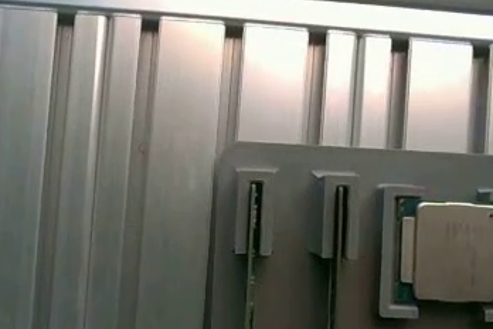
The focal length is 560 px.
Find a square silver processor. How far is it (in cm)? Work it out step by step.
Position in the image: (459, 234)
Endpoints: (457, 203), (457, 301)
Size in the image = 301 - 203 = 98 px
Actual size ≈ 4.3 cm
Distance from the camera = focal length × actual size / size in the image = 560 × 4.3 / 98 = 24.6 cm
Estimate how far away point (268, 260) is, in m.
0.25
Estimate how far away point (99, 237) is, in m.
0.26
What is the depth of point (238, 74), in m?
0.27
